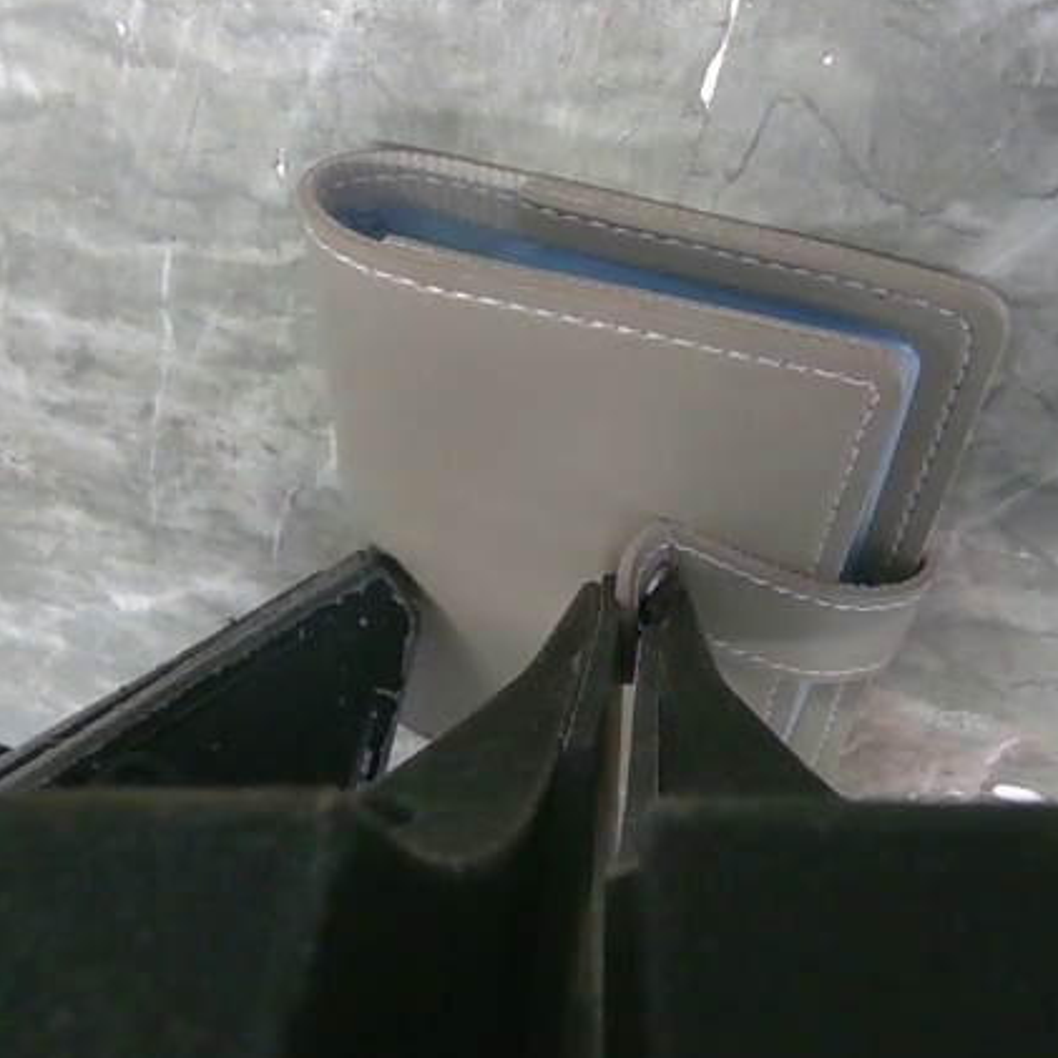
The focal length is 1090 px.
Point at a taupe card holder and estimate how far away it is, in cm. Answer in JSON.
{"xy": [647, 383], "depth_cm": 13.1}
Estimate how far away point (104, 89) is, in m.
0.134
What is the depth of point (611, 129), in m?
0.122
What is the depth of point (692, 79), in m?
0.115
